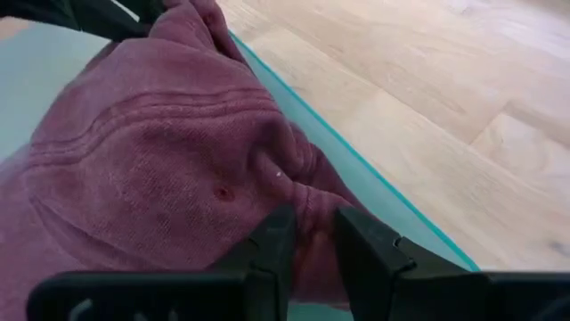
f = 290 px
Tell me the up/down offset of the maroon hat relative to the end effector's line of sight in the wrist image. [cm] -> 2.6 centimetres up
Q: lateral offset of the maroon hat from the end effector's fingertips. [cm] -> 4.9 centimetres left
What distance is the maroon hat from the camera at? [cm] -> about 9.1 centimetres
